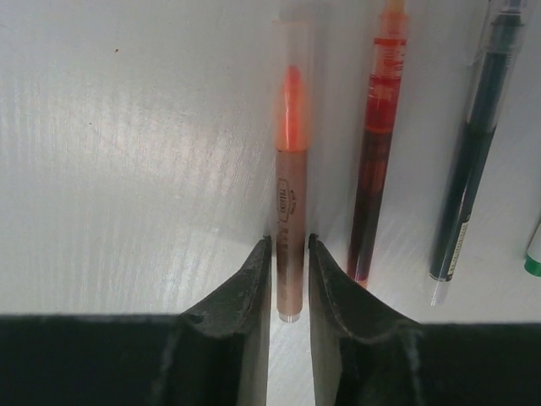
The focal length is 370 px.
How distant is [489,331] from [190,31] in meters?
0.112

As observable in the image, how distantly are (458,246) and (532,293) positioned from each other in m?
0.051

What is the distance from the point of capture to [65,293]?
173 mm

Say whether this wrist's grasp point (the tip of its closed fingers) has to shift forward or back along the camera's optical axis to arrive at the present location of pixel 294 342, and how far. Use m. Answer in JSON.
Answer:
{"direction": "forward", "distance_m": 0.030}

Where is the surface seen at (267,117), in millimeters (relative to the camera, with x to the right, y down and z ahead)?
(-1, -29, 124)

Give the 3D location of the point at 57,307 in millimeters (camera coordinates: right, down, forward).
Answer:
(-100, 49, 178)

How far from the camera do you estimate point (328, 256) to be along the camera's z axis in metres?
0.118

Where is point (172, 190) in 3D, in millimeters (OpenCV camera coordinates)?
(-37, -5, 141)

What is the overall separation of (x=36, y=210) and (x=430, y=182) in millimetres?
154

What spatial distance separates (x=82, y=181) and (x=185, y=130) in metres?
0.047

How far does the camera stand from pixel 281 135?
4.91 inches

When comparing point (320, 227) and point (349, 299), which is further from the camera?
point (320, 227)

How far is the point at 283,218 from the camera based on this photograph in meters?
0.139

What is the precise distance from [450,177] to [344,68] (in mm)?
56

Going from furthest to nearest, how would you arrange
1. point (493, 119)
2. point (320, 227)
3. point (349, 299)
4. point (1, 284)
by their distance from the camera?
1. point (1, 284)
2. point (320, 227)
3. point (493, 119)
4. point (349, 299)

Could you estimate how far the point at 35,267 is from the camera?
16.6 centimetres

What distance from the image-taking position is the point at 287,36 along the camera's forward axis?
0.364 ft

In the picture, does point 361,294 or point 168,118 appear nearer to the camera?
point 361,294

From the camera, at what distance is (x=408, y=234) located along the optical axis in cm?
14.3

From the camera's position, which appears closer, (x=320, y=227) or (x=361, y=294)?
(x=361, y=294)

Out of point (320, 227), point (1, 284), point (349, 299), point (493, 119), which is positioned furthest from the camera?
point (1, 284)

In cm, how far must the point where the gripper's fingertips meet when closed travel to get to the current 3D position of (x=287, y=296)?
2.3

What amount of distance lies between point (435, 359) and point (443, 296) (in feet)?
0.471

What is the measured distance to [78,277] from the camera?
0.167 metres

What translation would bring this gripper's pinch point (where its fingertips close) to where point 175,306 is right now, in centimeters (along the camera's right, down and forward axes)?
(-5.3, 3.1, 2.3)

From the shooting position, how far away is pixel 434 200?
5.28 inches

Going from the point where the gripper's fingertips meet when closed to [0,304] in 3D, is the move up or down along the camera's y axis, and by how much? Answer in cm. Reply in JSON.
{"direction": "down", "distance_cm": 3.1}
